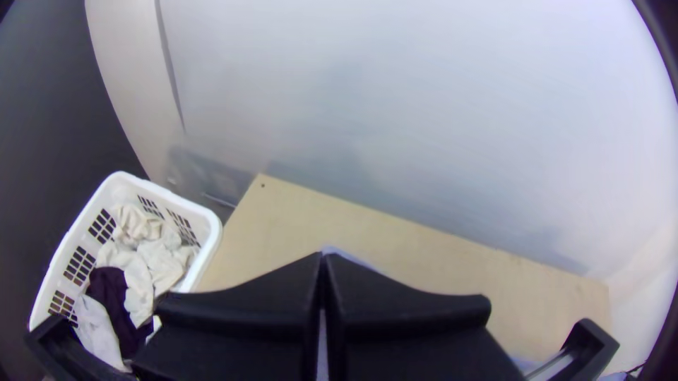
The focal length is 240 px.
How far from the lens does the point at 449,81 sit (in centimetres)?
33.6

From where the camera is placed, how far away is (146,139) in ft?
2.845

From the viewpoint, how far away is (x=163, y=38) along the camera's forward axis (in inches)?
17.55

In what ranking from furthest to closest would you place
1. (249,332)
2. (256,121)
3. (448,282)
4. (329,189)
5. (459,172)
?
(329,189) → (256,121) → (459,172) → (448,282) → (249,332)

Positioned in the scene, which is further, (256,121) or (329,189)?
(329,189)

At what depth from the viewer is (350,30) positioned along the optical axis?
1.099 feet

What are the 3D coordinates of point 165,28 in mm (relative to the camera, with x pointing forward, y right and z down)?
(421, -405, -432)

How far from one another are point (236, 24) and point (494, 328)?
30.29 inches

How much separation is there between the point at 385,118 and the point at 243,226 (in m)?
0.331

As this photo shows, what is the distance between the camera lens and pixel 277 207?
1.462 ft

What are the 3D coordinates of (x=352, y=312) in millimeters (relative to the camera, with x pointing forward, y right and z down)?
(42, 6, 22)

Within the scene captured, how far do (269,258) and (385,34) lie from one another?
41.1 centimetres

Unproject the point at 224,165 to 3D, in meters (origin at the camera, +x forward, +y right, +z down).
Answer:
(0.751, -0.318, -0.097)

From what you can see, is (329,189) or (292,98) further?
(329,189)

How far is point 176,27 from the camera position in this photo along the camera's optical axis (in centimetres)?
41.3

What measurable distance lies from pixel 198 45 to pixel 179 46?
0.255 ft

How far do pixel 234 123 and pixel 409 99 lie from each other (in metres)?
0.440

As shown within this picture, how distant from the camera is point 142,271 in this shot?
0.430 metres

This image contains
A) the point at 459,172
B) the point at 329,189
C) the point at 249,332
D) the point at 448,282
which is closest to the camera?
the point at 249,332

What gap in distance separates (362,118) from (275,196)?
0.747ft

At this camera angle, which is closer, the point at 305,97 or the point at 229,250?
the point at 229,250

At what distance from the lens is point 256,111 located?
0.540 metres

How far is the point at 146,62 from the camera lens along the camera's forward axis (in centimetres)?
52.7
